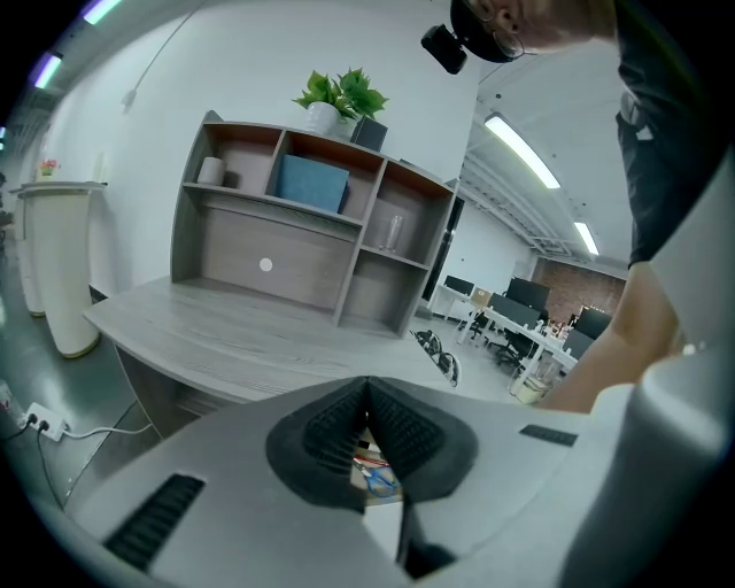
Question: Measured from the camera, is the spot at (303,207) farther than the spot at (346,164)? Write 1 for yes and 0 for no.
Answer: 0

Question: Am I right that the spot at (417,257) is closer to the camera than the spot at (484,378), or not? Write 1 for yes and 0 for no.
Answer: 1

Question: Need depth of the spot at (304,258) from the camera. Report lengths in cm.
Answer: 61.0 centimetres

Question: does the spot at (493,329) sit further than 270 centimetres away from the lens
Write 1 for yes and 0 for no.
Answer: 1

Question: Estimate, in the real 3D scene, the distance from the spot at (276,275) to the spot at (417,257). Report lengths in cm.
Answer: 54.3 centimetres

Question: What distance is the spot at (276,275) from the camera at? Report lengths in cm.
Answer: 61.0 centimetres

